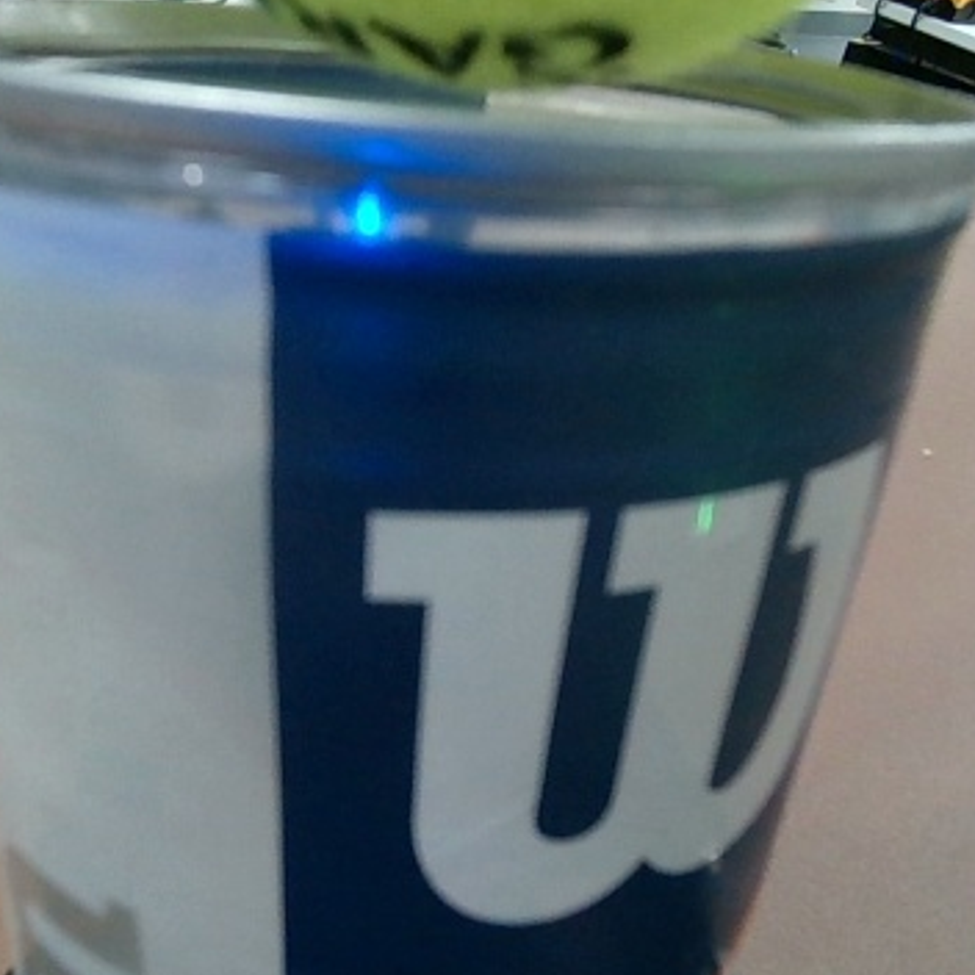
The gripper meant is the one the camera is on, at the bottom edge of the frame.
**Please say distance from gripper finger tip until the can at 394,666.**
Looks like 110 mm.

